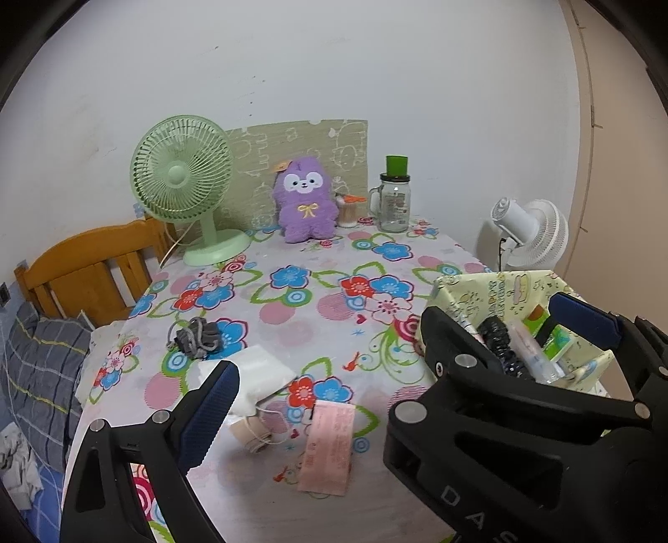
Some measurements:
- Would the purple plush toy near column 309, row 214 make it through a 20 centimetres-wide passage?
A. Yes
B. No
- A.
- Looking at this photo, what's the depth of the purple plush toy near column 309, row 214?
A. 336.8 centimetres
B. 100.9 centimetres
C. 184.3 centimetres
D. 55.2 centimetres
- D.
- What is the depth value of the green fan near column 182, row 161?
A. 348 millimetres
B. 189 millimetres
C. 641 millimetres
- A.
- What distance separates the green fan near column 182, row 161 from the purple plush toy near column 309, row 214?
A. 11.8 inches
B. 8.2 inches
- A.
